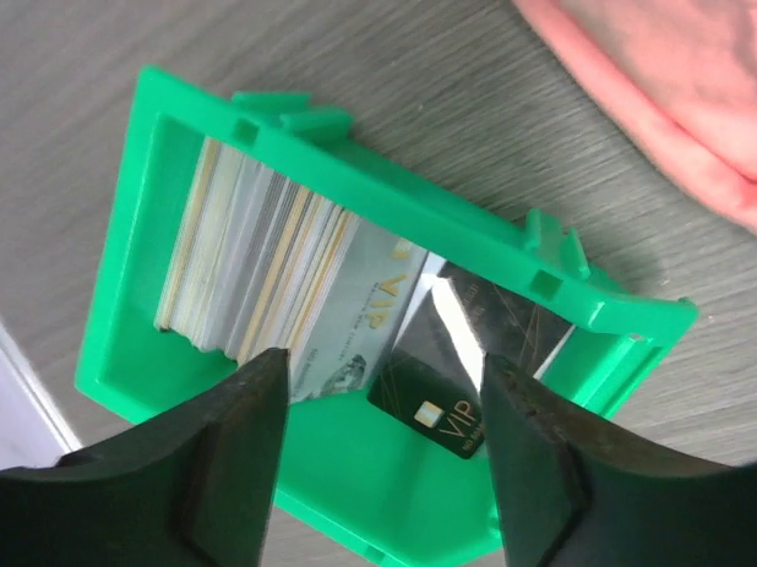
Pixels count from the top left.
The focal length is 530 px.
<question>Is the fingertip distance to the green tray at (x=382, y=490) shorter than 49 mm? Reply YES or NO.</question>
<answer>NO.</answer>
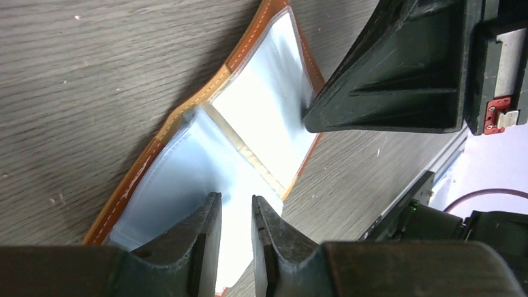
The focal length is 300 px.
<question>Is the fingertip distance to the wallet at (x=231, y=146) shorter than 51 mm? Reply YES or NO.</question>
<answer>YES.</answer>
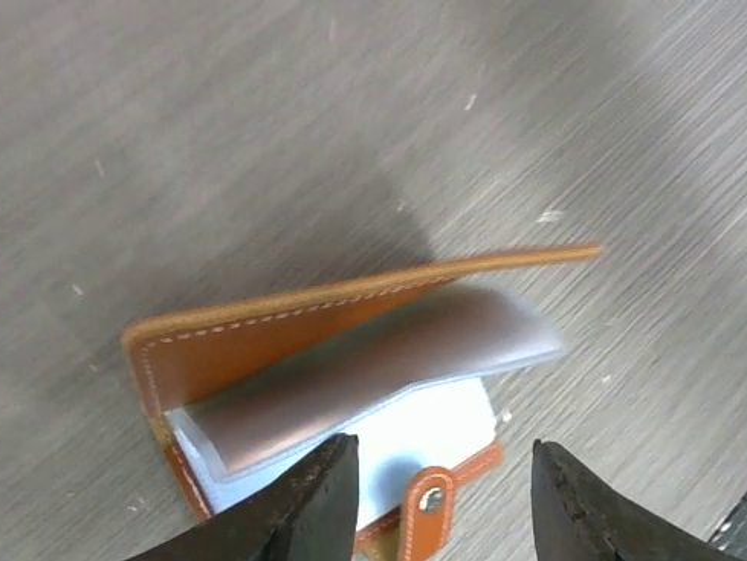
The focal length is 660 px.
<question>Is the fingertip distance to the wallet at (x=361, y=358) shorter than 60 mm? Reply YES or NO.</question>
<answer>YES.</answer>
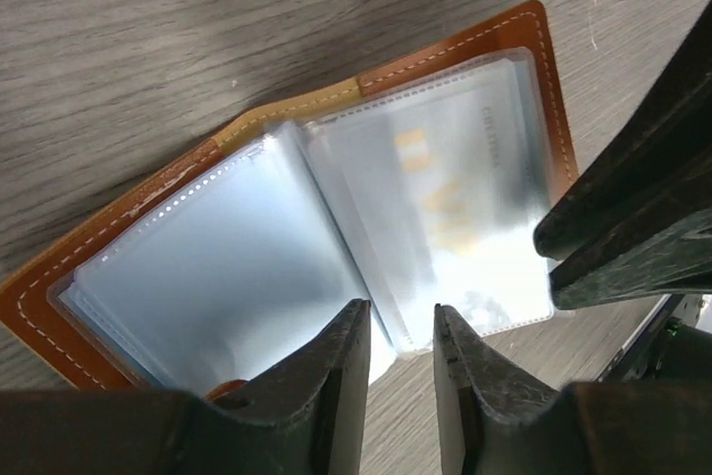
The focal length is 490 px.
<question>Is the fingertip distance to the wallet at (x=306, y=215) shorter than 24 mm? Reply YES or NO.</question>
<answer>NO.</answer>
